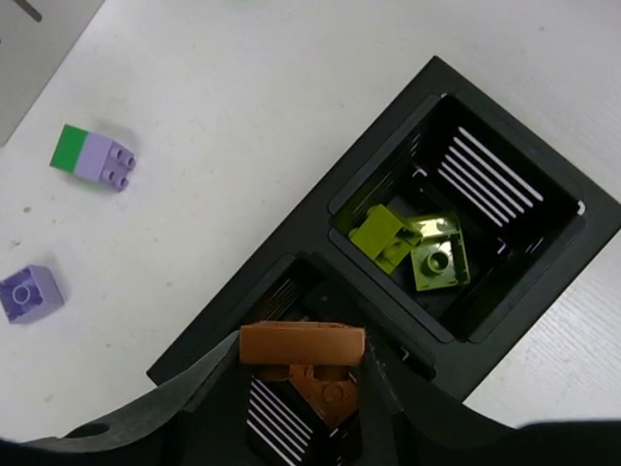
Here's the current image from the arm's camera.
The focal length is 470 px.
Operator: With sorted(objs, key=lambda o: -o.x), would the black container @ [557, 228] appear before or after a detection at the image's centre column?
[A] before
[B] after
Robot: A
Operator: For the longest reach from an image edge to the black container @ [557, 228], should the arm enter from the right or left edge?
[A] right
[B] left
Robot: B
